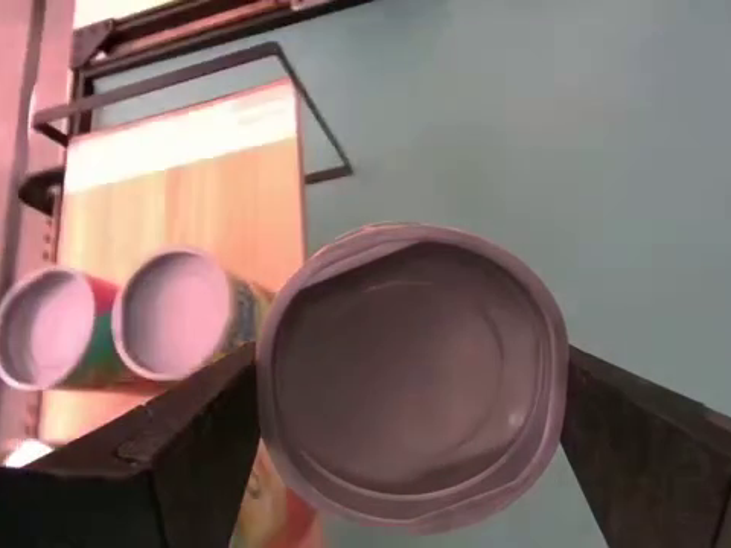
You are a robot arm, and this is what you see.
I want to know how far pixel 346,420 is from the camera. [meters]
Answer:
0.101 m
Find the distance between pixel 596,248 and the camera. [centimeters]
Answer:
41.1 cm
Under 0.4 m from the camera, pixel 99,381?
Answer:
Yes
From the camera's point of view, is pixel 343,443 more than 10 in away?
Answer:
No
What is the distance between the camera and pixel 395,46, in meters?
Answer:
0.514 m
